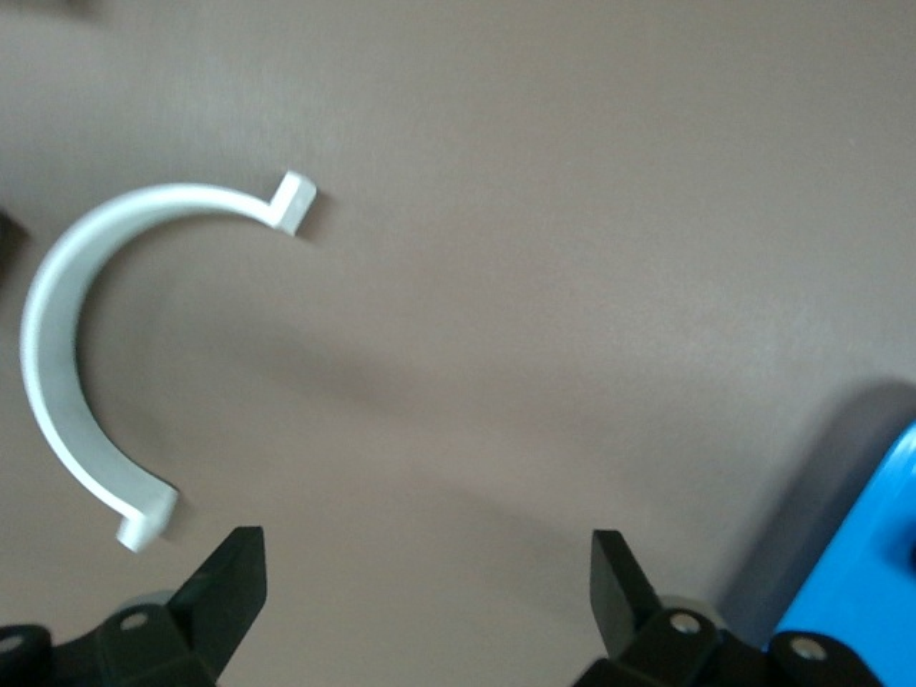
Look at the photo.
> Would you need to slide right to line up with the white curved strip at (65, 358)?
no
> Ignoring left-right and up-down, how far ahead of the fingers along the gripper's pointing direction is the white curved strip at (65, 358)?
11.3 centimetres
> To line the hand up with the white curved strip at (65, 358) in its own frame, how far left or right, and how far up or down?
18.7 centimetres to the left / 4.8 centimetres up
